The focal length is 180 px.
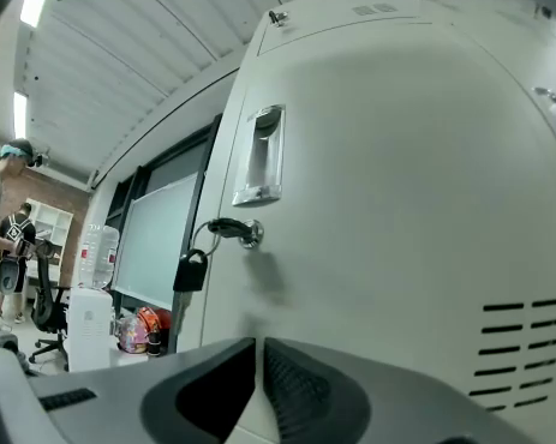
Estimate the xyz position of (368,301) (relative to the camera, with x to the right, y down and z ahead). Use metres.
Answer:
(0.047, 0.040, 0.083)

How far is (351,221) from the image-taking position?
0.102m

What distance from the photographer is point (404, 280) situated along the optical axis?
8.0 centimetres

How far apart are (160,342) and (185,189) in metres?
1.374

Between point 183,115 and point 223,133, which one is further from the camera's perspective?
point 183,115

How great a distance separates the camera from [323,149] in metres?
0.128

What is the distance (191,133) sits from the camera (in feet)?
6.227

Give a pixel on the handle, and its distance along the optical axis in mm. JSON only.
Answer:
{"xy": [257, 155], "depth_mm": 155}

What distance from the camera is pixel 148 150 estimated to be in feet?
6.993

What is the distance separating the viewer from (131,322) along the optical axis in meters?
1.041

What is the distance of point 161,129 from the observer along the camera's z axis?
1839 millimetres

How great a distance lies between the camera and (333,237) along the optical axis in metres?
0.103

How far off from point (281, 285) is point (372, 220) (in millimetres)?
65

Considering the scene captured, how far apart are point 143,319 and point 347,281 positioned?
166.3 centimetres

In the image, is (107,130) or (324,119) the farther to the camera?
(107,130)

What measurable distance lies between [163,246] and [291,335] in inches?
68.30

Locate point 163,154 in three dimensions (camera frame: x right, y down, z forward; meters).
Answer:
(-1.525, -0.975, 2.164)

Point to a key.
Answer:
[190, 271]

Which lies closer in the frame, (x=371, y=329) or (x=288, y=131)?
(x=371, y=329)
